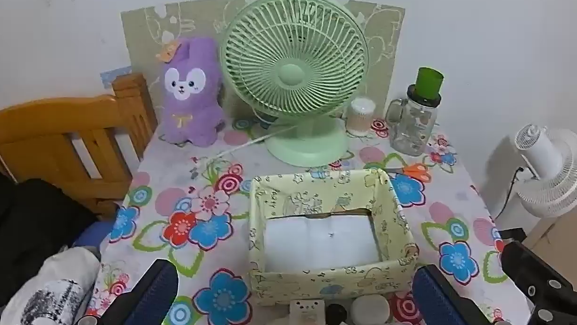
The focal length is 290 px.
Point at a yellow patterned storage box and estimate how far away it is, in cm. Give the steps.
Location: (346, 190)
Edge pixels: (325, 176), (336, 298)
Apparent span = sqrt((336 - 325)^2 + (298 - 176)^2) = 122 px
Actual span: about 16.9 cm
Depth = focal length * actual span / apparent span = 290 * 16.9 / 122 = 40.2 cm
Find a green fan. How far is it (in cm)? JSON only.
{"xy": [294, 54], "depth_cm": 35.5}
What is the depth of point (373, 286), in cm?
33.9
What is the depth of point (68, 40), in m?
0.47
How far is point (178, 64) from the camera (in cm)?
51.1
